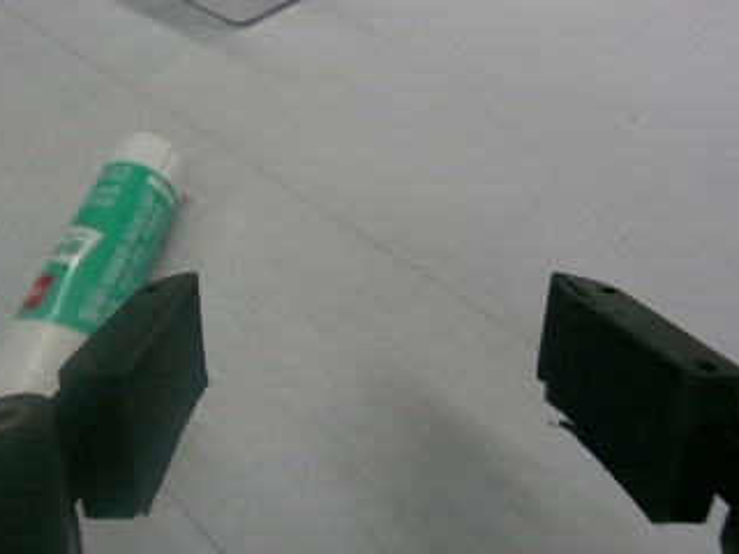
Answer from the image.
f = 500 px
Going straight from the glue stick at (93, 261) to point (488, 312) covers 0.11 m.
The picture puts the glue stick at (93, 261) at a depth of 0.12 m.
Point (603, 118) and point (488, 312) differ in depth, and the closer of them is point (488, 312).
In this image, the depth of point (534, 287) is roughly 0.16 m.
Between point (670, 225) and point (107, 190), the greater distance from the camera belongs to point (670, 225).
